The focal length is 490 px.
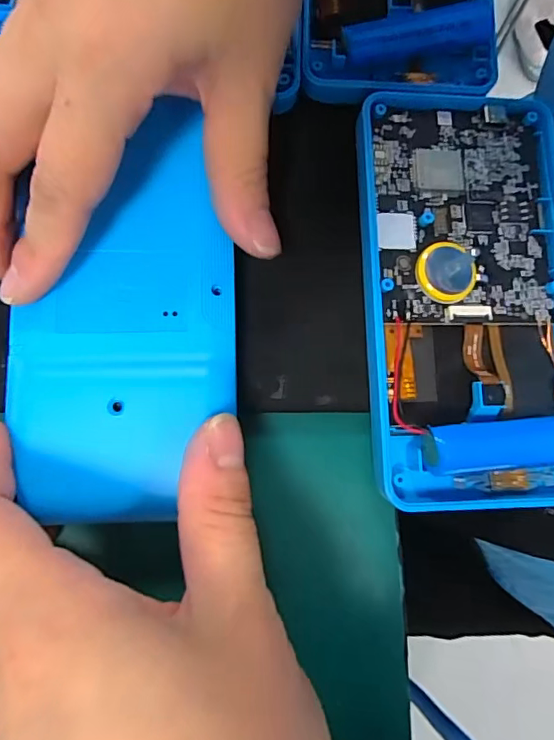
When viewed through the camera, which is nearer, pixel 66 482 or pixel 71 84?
pixel 71 84

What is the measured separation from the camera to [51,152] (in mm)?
116

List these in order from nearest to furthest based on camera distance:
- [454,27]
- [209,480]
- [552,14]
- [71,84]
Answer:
[71,84] → [209,480] → [454,27] → [552,14]

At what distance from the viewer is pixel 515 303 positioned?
0.565ft

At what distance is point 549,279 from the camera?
17.5 centimetres

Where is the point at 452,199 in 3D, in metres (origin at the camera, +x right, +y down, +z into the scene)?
(0.060, -0.061, 0.171)

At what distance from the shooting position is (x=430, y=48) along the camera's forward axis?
0.170 meters

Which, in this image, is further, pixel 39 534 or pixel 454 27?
pixel 454 27

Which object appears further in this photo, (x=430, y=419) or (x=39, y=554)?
(x=430, y=419)

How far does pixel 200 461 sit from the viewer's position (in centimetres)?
13.6

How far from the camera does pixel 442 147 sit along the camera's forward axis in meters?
0.171

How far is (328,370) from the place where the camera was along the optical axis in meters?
0.174

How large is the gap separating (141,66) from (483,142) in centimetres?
12.5

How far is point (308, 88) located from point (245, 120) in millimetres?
54

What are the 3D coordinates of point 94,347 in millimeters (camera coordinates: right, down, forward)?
(-58, -9, 151)

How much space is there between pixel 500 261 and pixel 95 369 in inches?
5.54

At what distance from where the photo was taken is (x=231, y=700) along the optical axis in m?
0.097

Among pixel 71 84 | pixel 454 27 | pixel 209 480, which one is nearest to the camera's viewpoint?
pixel 71 84

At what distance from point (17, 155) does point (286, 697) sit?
14.3 centimetres

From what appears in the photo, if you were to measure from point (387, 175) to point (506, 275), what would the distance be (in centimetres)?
5.4

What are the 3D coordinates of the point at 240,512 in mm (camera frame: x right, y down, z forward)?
(-10, 35, 132)

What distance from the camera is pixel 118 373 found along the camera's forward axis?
15.2 cm

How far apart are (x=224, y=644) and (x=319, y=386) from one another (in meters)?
0.087
